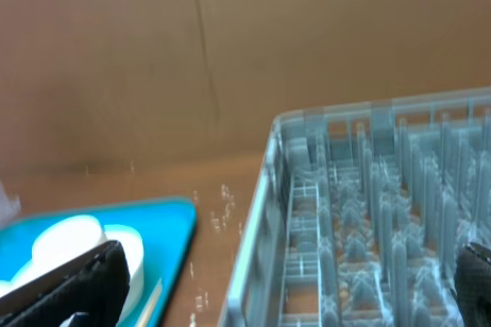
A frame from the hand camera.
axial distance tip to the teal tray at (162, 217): 31.7cm.
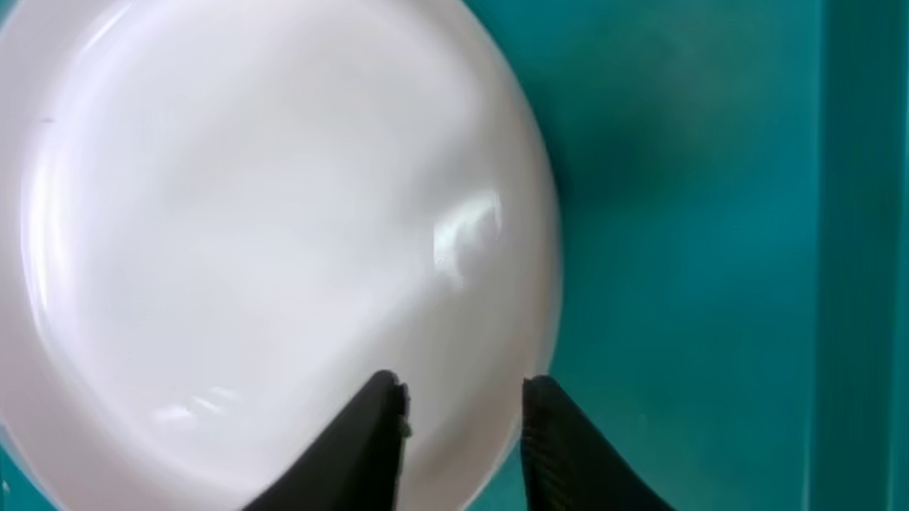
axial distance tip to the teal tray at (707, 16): 7.6cm.
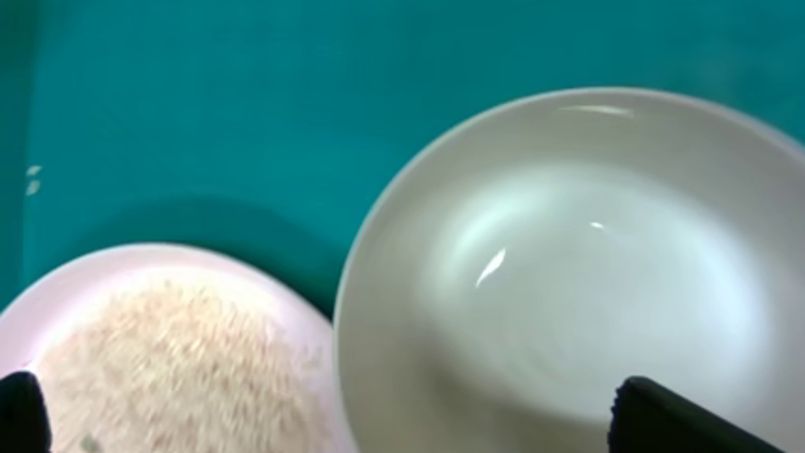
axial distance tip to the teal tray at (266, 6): 15.2cm.
